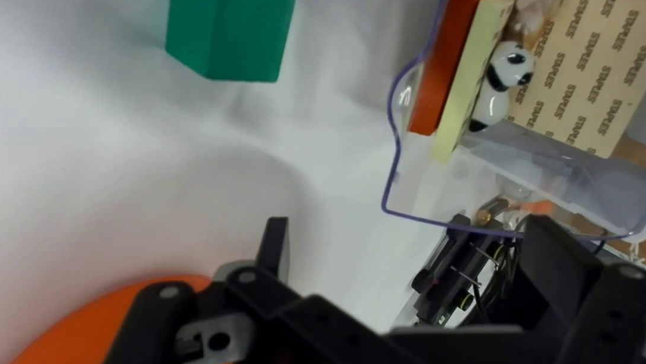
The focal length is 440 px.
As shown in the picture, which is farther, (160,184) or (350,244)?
(350,244)

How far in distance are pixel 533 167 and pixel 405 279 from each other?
7.84 inches

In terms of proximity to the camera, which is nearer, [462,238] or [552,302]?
[552,302]

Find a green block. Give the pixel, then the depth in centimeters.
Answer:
(228,20), 12.9 centimeters

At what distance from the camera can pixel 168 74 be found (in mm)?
157

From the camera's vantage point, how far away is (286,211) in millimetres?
243

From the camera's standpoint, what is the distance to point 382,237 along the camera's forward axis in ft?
1.122

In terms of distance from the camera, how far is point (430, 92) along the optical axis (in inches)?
8.13

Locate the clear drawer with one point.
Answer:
(409,95)

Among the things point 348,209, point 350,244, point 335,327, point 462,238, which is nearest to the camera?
point 335,327

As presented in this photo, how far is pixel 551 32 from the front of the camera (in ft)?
0.768

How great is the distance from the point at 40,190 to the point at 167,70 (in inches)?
2.32

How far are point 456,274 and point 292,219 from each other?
27.3 cm

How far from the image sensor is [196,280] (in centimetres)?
21.5

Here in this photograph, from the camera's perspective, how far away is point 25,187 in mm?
145

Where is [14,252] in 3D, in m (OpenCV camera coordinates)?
(-0.107, 0.024, 0.153)

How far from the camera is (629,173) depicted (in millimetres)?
220

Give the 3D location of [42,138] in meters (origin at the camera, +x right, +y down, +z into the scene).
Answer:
(-0.090, -0.014, 0.141)

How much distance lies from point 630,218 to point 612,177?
2.8 cm
